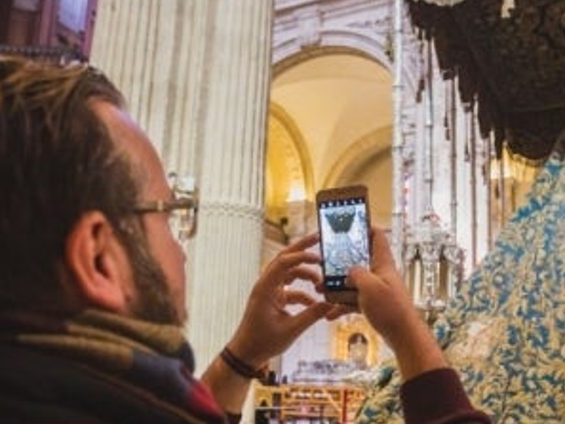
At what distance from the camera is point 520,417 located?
2.27 meters

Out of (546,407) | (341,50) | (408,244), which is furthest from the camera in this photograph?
(341,50)

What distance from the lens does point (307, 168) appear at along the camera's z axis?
20.7m

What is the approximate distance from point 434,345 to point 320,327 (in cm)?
1959

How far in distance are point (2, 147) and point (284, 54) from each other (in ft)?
51.0

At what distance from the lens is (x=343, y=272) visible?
115cm

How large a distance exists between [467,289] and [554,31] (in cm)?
188

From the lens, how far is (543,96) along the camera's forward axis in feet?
13.6

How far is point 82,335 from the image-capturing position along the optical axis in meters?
0.59

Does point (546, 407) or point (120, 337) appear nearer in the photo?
point (120, 337)

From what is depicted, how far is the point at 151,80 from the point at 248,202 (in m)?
1.43

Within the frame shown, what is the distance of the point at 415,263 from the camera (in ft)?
12.4

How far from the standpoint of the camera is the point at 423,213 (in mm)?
3897

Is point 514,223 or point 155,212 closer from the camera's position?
point 155,212

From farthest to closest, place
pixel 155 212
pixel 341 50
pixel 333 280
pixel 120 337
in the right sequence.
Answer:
pixel 341 50
pixel 333 280
pixel 155 212
pixel 120 337

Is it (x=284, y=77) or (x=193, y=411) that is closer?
(x=193, y=411)

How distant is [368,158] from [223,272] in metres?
15.9

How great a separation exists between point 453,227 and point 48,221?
342 cm

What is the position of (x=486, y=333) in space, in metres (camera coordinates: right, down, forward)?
(0.90, 0.54, 2.60)

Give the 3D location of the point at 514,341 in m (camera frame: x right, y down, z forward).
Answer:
(1.00, 0.56, 2.52)

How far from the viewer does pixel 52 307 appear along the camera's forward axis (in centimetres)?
61

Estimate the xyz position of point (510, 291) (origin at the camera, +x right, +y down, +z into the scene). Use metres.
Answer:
(1.05, 0.37, 2.73)

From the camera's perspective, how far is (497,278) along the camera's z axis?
2.82 m
